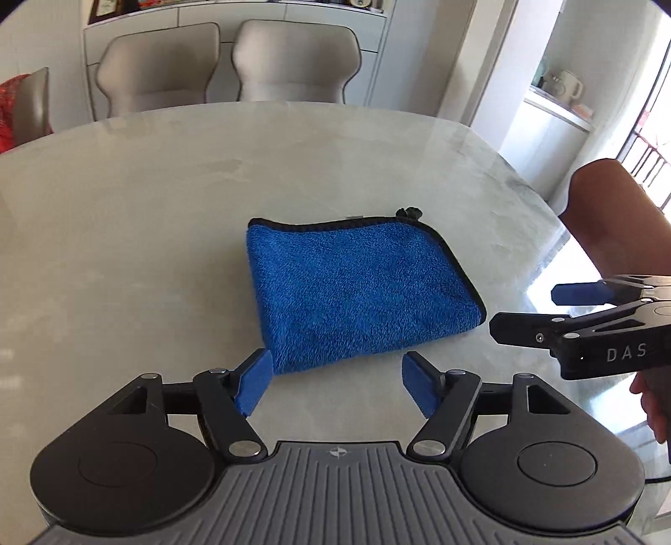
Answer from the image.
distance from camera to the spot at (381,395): 26.6 cm.
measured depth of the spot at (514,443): 5.7 cm.
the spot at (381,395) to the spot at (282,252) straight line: 15.6 cm.
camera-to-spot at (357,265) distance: 28.6 cm.
